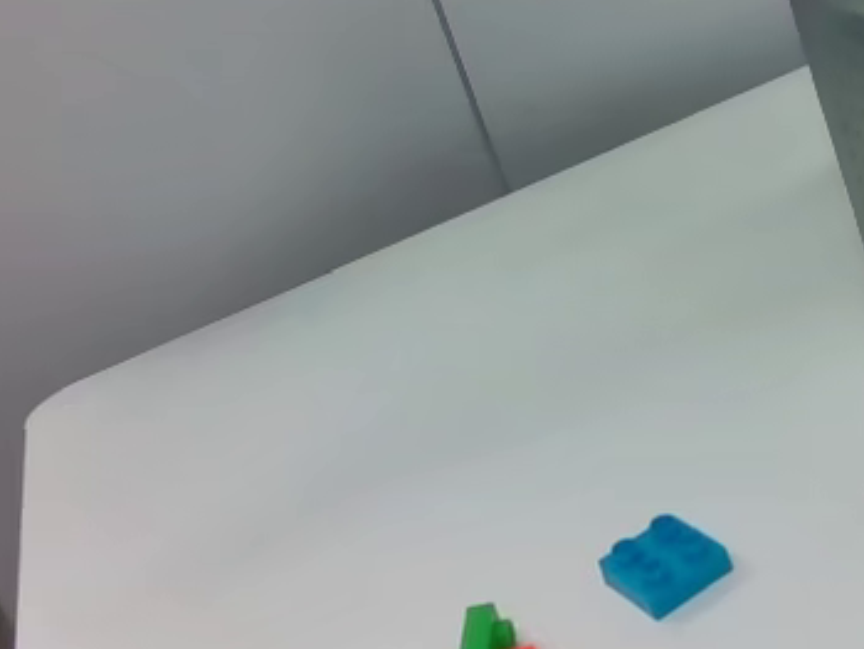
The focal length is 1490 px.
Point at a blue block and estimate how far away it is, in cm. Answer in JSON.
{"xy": [670, 563], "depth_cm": 49.5}
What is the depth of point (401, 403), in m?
0.683
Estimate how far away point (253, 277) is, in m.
0.925
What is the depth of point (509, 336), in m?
0.706
